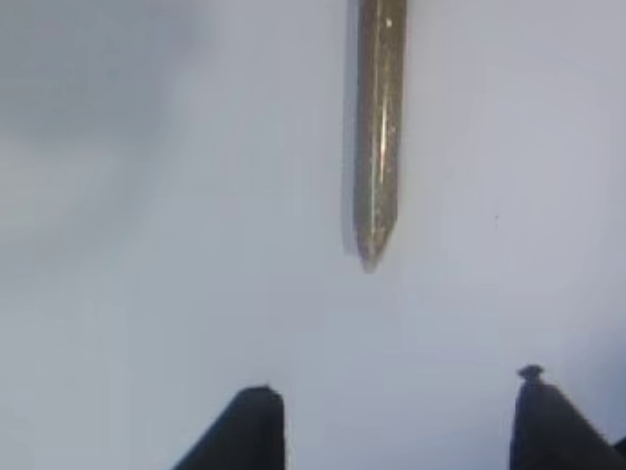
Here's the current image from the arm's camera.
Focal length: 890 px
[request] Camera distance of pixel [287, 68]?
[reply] Roughly 0.271 m
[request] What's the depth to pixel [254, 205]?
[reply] Roughly 0.282 m
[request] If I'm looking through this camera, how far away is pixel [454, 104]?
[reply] Roughly 0.277 m
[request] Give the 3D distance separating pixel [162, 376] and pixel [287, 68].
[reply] Roughly 0.107 m
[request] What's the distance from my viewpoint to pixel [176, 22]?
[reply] Roughly 0.265 m
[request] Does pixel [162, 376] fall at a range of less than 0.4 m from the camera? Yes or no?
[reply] Yes
